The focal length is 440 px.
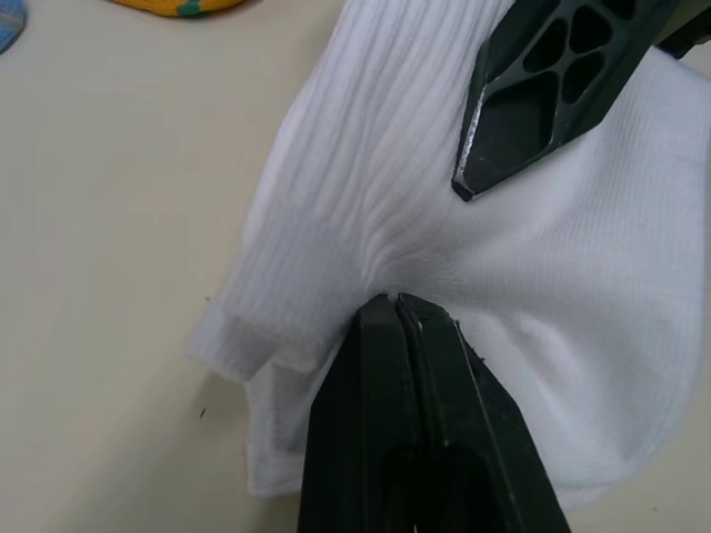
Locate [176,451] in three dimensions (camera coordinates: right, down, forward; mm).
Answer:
(-39, 40, 94)

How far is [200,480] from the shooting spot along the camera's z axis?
91 millimetres

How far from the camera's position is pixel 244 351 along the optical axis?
7.9cm

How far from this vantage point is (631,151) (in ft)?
0.301

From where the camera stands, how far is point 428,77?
84mm

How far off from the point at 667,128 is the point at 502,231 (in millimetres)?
41

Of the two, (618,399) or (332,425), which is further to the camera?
(618,399)

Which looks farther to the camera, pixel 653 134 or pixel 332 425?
pixel 653 134

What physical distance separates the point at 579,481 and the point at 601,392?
0.017 metres

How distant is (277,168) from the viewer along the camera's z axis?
7.3 cm

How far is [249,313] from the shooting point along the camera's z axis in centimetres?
7.0

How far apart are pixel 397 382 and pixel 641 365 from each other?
0.169 ft

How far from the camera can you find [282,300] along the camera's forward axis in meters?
0.072

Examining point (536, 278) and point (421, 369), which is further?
point (536, 278)

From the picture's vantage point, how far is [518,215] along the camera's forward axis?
91mm

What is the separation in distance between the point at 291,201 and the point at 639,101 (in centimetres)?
7.8

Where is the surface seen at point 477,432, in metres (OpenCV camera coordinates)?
(0.016, 0.022, 0.058)

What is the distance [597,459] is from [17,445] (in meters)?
0.121

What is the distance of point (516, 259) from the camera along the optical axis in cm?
9.1

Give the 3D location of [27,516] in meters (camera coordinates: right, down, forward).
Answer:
(-0.066, 0.051, 0.088)
